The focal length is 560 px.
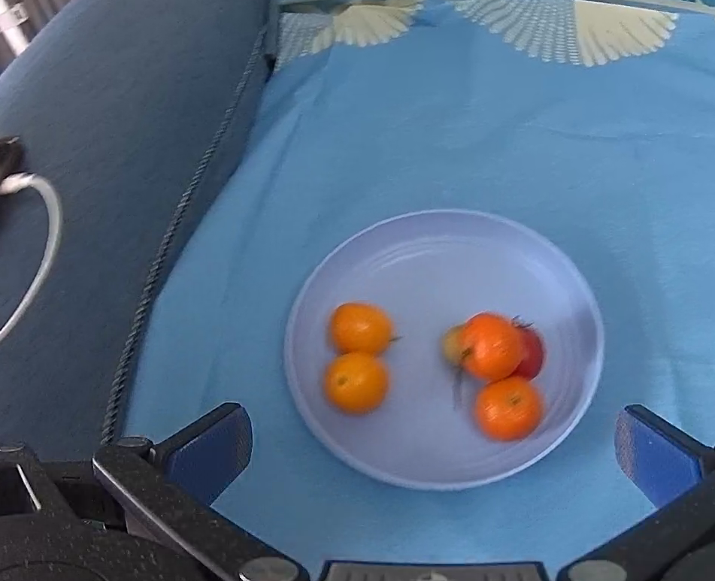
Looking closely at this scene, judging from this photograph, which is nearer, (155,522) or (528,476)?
(155,522)

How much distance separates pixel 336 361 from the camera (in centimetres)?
32.5

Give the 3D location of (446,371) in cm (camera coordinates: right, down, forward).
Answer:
(5.4, 5.0, 33.7)

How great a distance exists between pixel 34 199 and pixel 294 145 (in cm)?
23.6

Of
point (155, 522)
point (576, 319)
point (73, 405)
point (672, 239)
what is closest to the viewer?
point (155, 522)

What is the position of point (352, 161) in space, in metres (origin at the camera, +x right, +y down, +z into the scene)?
(-0.006, -0.106, 0.454)

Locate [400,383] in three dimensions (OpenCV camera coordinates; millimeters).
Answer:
(25, 57, 337)

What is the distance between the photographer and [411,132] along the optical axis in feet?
1.521

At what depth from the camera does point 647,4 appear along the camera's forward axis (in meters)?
0.507

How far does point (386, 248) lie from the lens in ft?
1.264

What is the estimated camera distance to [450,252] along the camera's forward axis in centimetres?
37.9

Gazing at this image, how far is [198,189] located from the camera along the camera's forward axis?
43.7 centimetres

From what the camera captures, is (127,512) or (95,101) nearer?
(127,512)

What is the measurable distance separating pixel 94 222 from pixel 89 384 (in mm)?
99

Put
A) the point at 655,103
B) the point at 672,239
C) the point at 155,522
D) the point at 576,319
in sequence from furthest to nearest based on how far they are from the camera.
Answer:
the point at 655,103 > the point at 672,239 > the point at 576,319 > the point at 155,522

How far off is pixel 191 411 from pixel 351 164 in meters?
0.234

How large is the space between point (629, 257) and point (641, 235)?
2.3 centimetres

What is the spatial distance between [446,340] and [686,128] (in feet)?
0.997

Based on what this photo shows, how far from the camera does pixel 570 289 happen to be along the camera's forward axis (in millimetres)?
340

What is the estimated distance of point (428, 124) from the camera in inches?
18.39

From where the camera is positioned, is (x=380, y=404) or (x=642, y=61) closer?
(x=380, y=404)

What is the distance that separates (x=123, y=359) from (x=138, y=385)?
0.022 meters

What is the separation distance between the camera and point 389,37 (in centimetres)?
54.7
